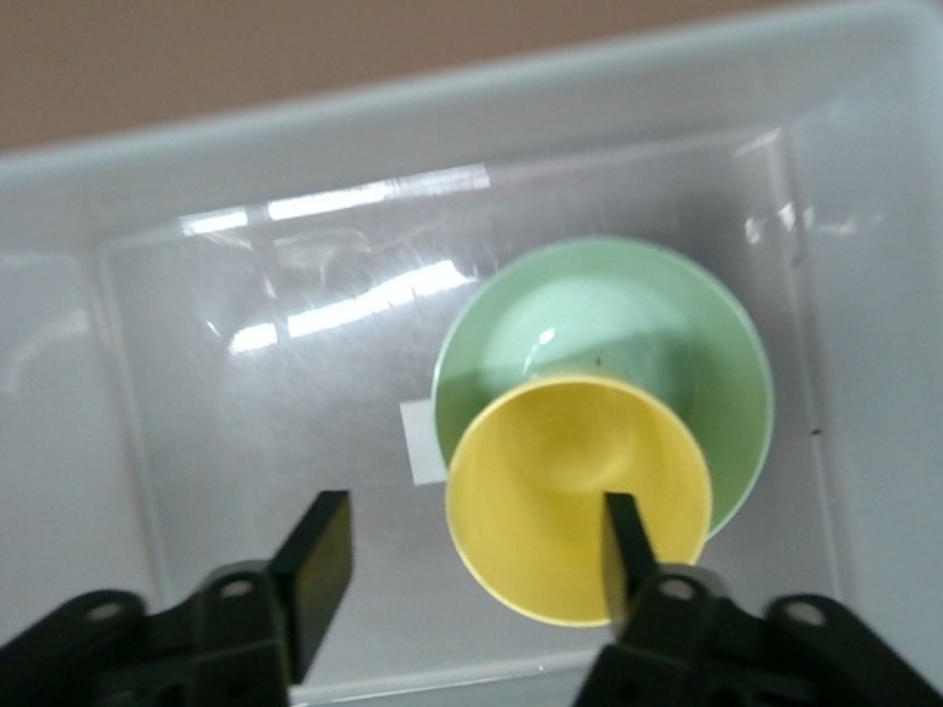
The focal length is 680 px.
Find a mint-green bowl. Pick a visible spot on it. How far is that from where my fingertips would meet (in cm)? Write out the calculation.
Where the fingertips would meet: pixel (474, 551), depth ≈ 16.4 cm
Mint-green bowl: pixel (622, 309), depth ≈ 28.9 cm
Forward = object depth - fingertip depth = 28.9 - 16.4 = 12.5 cm
Right of the fingertips ≈ 5.5 cm
Down from the fingertips ≈ -5.6 cm
Total distance = sqrt(forward^2 + right^2 + down^2) = sqrt(12.5^2 + 5.5^2 + (-5.6)^2) = 14.8 cm
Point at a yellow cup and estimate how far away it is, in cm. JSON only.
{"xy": [556, 444], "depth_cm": 28.3}
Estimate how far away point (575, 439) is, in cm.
28.3
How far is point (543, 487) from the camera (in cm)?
28.1
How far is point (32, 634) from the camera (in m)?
0.101
